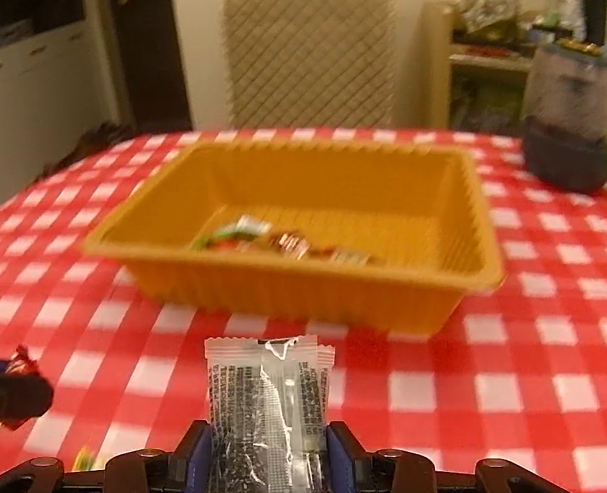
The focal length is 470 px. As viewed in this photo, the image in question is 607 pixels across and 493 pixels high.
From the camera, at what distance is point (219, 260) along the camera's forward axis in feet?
0.910

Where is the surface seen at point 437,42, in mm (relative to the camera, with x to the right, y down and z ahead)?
(307, -473, 998)

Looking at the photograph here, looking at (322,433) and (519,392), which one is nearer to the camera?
(322,433)

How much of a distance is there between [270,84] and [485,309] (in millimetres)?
981

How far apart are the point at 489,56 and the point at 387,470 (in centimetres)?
106.0

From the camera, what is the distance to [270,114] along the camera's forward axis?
3.943 ft

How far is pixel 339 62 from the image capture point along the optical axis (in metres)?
1.132

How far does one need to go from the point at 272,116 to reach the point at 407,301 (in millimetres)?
1003

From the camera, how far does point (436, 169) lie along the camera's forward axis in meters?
0.416

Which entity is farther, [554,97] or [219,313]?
[554,97]

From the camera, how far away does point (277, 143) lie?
17.58 inches

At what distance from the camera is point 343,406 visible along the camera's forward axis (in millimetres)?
262

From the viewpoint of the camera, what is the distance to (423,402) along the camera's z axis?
0.857ft

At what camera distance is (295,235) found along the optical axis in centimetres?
38.1

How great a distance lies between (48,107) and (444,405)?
2.796m

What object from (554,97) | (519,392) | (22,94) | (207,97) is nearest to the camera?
(519,392)

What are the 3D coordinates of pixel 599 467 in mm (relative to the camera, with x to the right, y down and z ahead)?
(170, 115, 210)
